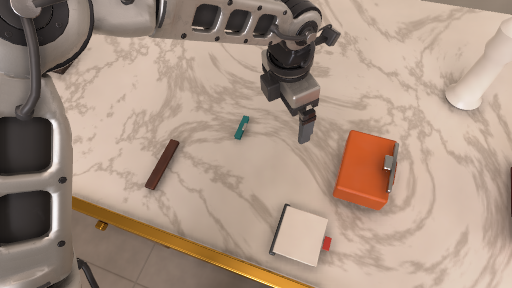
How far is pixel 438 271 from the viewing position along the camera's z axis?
53.7cm

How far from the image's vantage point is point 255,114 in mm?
724

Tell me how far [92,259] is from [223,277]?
62.6cm

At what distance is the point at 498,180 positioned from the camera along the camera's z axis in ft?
2.00

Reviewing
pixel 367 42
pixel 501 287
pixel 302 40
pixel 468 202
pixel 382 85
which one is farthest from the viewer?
pixel 367 42

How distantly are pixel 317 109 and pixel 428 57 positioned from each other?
12.73 inches

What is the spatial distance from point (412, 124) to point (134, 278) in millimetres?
1310

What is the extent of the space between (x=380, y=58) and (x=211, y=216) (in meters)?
0.57

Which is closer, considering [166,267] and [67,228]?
[67,228]

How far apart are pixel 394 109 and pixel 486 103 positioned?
204 mm

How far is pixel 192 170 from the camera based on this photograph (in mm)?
663

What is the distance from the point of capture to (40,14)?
0.20 meters

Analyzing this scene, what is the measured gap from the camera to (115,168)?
0.68 meters

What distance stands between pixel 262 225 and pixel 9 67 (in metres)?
0.48

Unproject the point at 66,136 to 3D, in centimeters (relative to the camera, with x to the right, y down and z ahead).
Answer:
(-14.3, -0.6, 23.4)

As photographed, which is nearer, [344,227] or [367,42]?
[344,227]

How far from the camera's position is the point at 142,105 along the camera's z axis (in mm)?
759

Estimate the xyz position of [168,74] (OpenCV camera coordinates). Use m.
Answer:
(-0.227, -0.180, 0.803)

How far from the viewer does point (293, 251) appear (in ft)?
1.81

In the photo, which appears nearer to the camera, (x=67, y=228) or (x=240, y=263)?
(x=67, y=228)

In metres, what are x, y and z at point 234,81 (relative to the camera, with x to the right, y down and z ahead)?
(-0.054, -0.157, 0.777)

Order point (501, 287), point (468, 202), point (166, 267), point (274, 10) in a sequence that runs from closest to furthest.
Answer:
point (274, 10)
point (501, 287)
point (468, 202)
point (166, 267)

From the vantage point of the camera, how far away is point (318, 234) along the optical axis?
56.3cm
